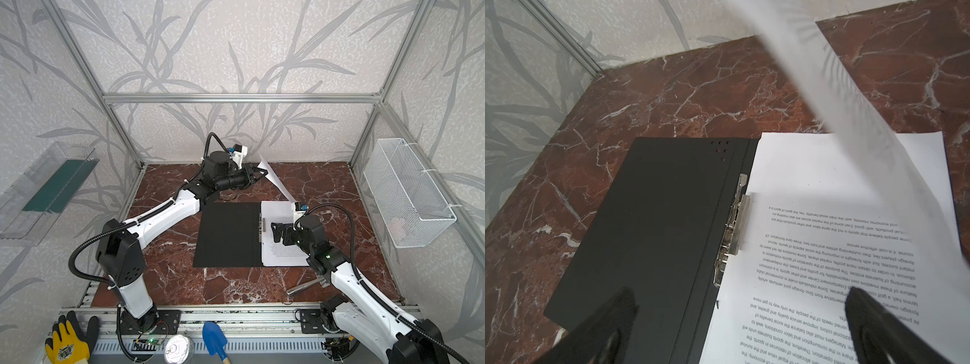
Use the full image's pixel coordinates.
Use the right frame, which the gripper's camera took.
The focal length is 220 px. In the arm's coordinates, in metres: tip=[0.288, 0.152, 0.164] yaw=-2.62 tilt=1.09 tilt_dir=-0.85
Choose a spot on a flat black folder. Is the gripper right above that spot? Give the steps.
Flat black folder: pixel (655, 230)
Where the gripper would land: (789, 312)
Offset right in the picture ≈ -0.182 m
Offset up in the picture ≈ 0.102 m
Picture right, in the arm's axes = (cos(yaw), sin(yaw)) = (cos(-2.62), sin(-2.62)) = (-0.867, -0.498)
Picture up, in the arm's axes = (-sin(yaw), cos(yaw)) = (0.498, -0.867)
Move = offset right × picture right + offset up × picture up = -0.182 × (-0.867, -0.498) + 0.102 × (0.498, -0.867) = (0.209, 0.002) m
Target = tip + move = (0.288, 0.152) + (0.209, 0.002) = (0.497, 0.154) m
Length of the move = √(0.209² + 0.002²) = 0.209 m
Lined up (within 0.02 m)? 0.209 ≥ 0.02, so no
